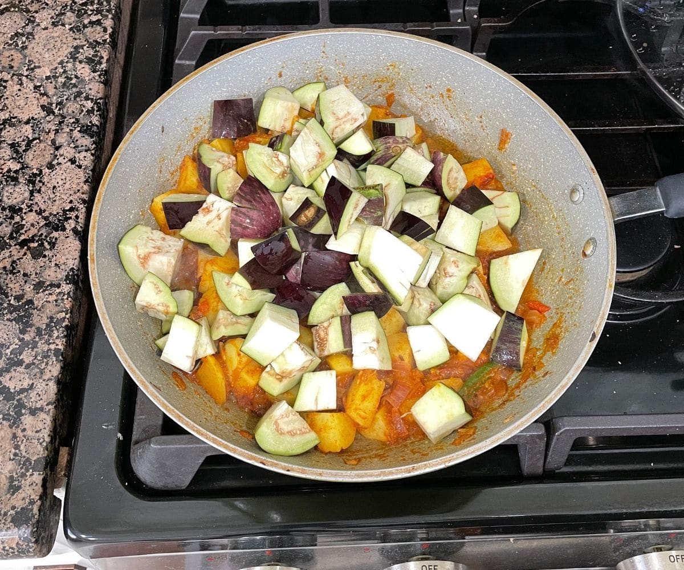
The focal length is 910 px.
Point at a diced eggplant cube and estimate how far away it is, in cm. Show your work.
Position in the image: (465, 324)
Edge pixels: (441, 306), (488, 340)
Span in the image = sqrt((488 - 441)^2 + (340 - 306)^2) = 58 px
Physical span: about 3.6 cm
Depth = focal length * physical span / span in the image = 910 * 3.6 / 58 = 56.5 cm
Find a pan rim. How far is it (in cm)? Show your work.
Position in the image: (342, 471)
Edge pixels: (92, 290), (609, 303)
Span in the image = sqrt((609 - 92)^2 + (303 - 290)^2) = 517 px
Physical span: about 27.8 cm
Depth = focal length * physical span / span in the image = 910 * 27.8 / 517 = 48.9 cm
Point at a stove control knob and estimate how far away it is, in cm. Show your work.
Position in the image: (426, 564)
Edge pixels: (385, 569), (467, 569)
Span in the image = 467 - 385 = 82 px
Physical span: about 4.8 cm
Depth = focal length * physical span / span in the image = 910 * 4.8 / 82 = 53.3 cm
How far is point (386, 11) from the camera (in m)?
0.687
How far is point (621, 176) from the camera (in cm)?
62.8
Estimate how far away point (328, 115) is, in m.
0.612
